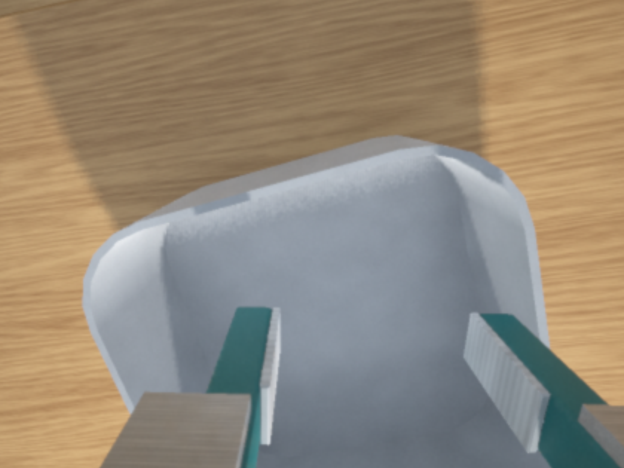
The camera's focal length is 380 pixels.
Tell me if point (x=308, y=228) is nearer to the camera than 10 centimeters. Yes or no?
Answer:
No.
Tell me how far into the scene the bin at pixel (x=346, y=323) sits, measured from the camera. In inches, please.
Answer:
8.4 inches.
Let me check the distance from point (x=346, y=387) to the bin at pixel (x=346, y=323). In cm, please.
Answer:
4.2 centimeters.
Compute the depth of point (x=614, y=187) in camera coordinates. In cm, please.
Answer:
18.9 centimeters.
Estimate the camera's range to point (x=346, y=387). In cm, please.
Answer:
22.5 centimeters.
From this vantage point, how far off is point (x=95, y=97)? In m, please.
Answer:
0.185 meters.
